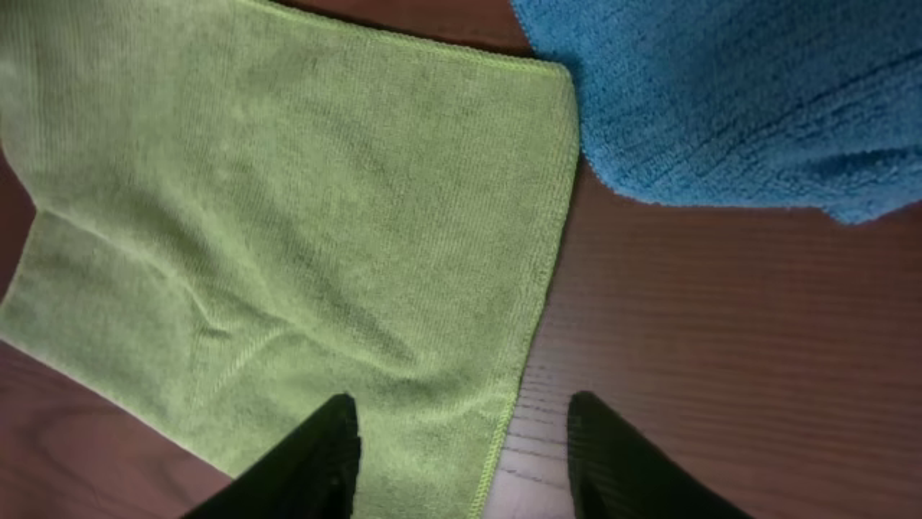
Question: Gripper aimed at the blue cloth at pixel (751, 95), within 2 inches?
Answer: No.

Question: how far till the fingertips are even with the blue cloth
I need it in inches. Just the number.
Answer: 3.1

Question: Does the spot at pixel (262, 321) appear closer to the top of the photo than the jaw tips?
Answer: Yes.

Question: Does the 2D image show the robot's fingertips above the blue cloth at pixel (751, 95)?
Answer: No.

